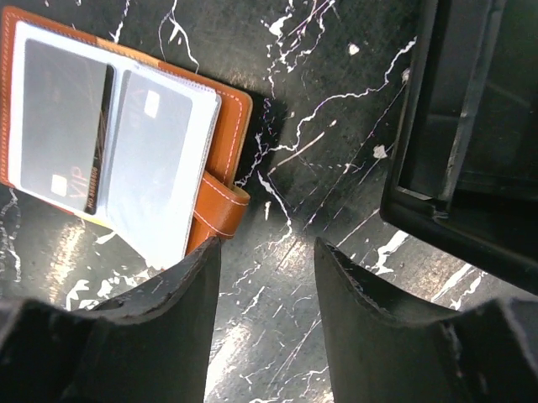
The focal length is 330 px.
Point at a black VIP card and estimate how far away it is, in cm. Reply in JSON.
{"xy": [68, 86], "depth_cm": 17.3}
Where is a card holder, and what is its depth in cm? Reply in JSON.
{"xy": [221, 201], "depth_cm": 14.8}
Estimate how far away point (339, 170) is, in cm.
16.5
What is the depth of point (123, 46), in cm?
17.2
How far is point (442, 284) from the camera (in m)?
0.170
